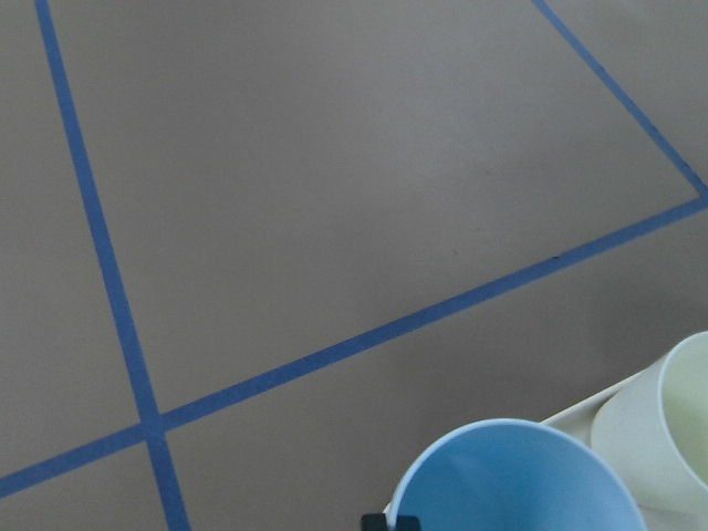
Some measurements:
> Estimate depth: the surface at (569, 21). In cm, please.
45.0
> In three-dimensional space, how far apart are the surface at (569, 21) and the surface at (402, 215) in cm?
26.1
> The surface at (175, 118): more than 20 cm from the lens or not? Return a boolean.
True
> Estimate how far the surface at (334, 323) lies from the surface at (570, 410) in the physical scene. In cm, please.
14.0
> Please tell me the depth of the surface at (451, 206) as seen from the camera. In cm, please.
35.1
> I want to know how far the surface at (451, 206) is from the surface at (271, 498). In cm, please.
21.3
